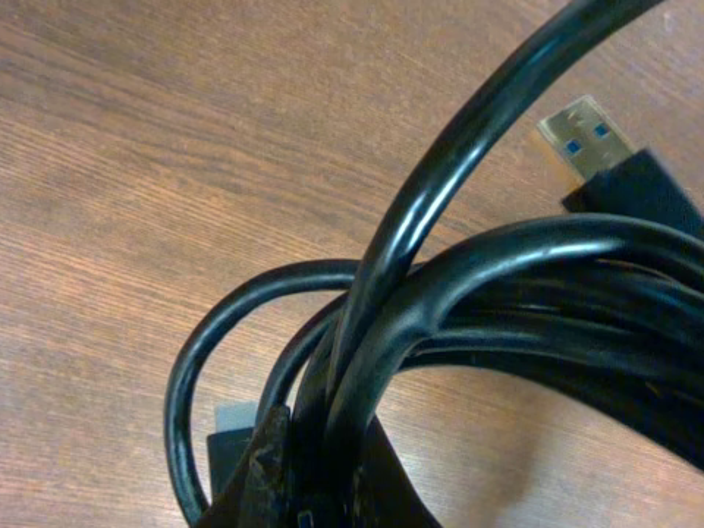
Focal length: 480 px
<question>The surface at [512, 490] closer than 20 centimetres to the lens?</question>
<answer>No.</answer>
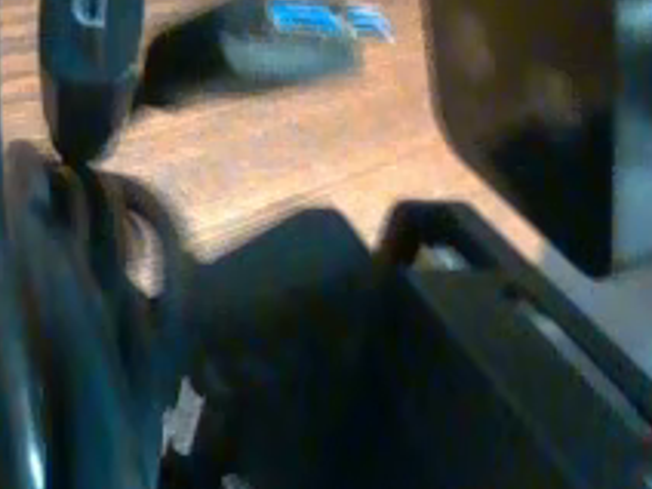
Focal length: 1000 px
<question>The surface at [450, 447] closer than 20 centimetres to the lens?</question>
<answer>Yes.</answer>
